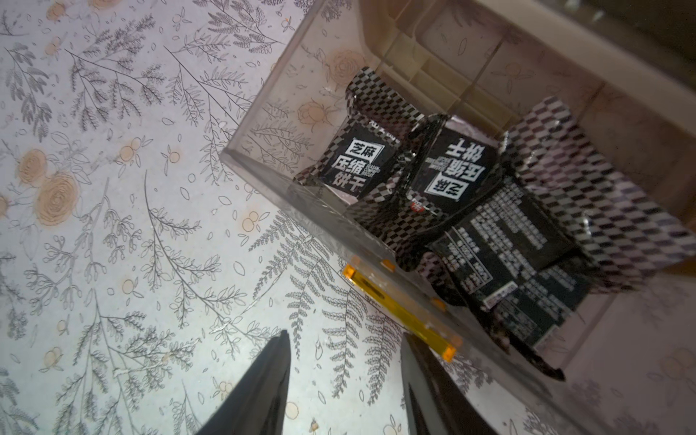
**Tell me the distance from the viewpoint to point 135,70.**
Roughly 20.1cm from the viewpoint.

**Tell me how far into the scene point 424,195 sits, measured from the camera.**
11.6cm from the camera.

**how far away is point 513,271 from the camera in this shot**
Approximately 10.0cm.

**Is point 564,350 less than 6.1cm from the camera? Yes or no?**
No.

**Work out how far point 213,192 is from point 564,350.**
Somewhere around 22.7cm.

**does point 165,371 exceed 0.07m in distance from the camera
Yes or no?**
Yes.

